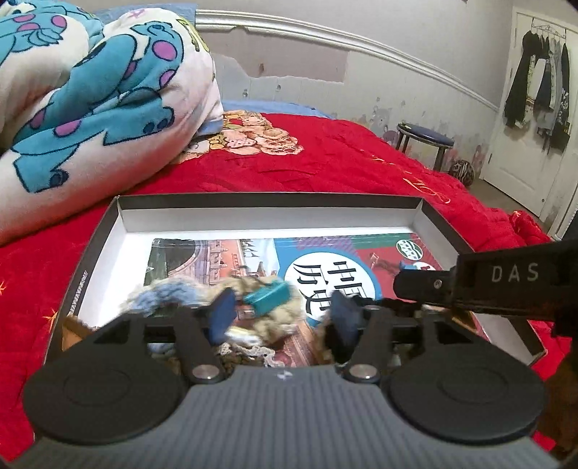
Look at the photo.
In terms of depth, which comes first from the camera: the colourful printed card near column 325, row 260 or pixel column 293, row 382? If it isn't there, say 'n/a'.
Pixel column 293, row 382, by the look of it.
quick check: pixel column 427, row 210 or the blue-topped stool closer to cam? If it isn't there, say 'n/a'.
Pixel column 427, row 210, I think.
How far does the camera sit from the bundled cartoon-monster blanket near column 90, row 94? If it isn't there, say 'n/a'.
It's roughly 209 millimetres from the lens.
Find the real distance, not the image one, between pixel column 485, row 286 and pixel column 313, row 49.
About 1246 millimetres.
